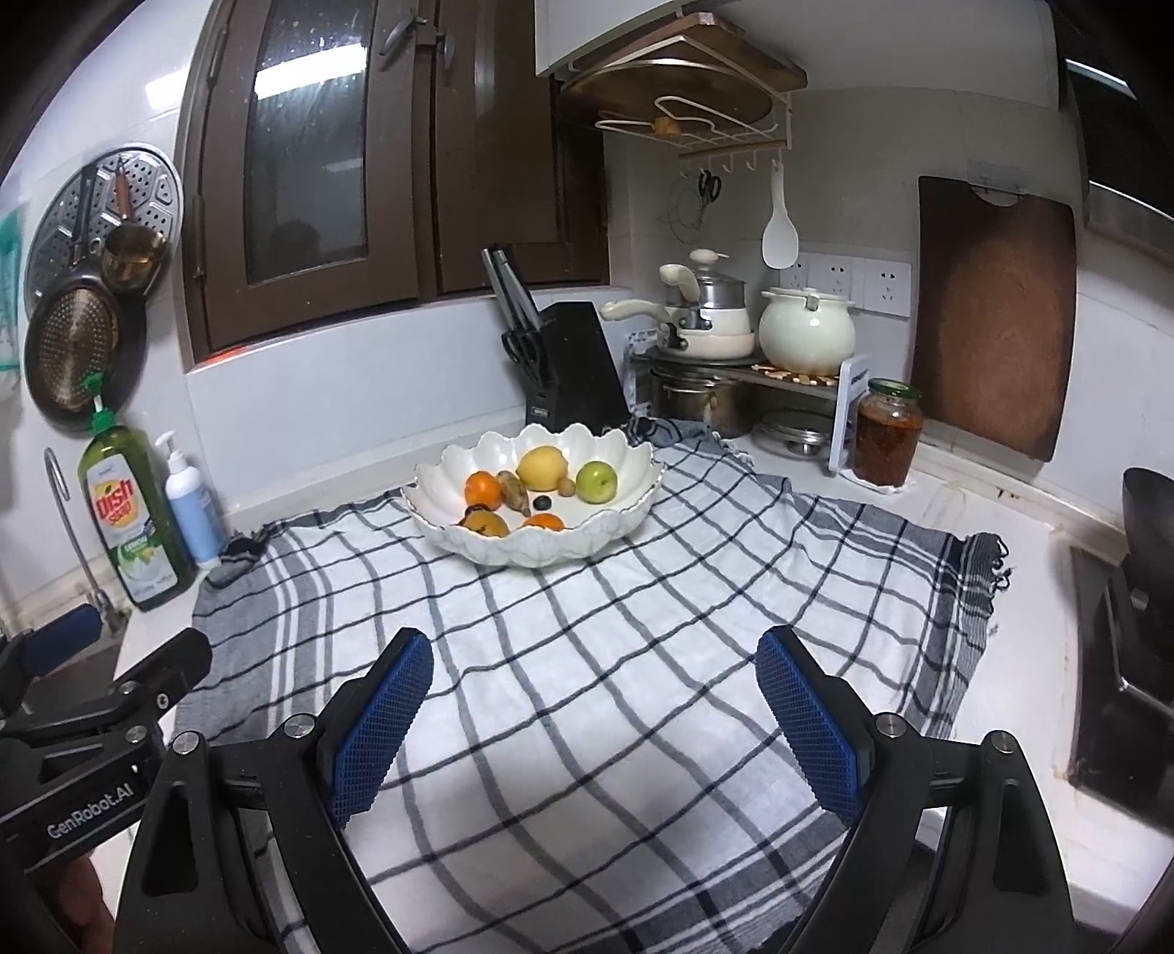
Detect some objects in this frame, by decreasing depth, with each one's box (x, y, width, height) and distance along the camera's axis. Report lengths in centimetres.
1. white saucepan: [599, 299, 157, 61]; 68.8 cm
2. black knife block: [524, 302, 106, 132]; 66.9 cm
3. cream ceramic pot: [759, 288, 97, 87]; 57.7 cm
4. yellow pear: [515, 445, 54, 47]; 55.2 cm
5. green apple: [575, 460, 43, 45]; 52.0 cm
6. glass jar: [853, 379, 71, 108]; 51.8 cm
7. orange fruit: [464, 470, 39, 40]; 51.2 cm
8. white scalloped bowl: [404, 423, 260, 146]; 50.6 cm
9. checkered cloth: [178, 420, 828, 534]; 25.3 cm

